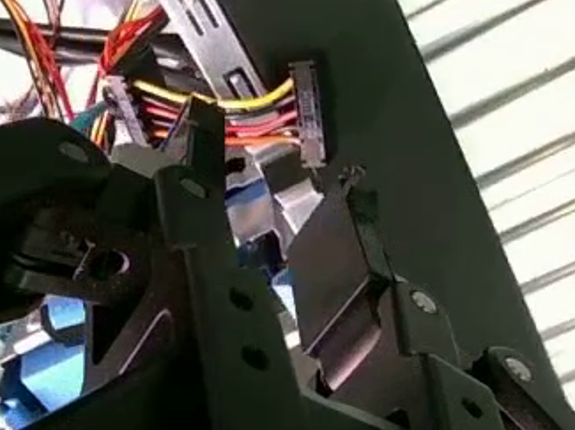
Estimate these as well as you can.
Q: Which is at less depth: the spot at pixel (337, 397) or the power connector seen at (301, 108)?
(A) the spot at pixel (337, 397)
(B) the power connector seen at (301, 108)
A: A
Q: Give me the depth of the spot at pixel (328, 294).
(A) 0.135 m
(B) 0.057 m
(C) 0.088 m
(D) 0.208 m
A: A
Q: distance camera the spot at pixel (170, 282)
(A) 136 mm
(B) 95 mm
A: B
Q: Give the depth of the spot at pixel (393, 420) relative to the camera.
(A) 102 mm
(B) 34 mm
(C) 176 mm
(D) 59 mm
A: A
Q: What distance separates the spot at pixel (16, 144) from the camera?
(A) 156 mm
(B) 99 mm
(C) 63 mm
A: B
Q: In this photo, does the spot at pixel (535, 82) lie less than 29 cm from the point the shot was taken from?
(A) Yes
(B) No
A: B
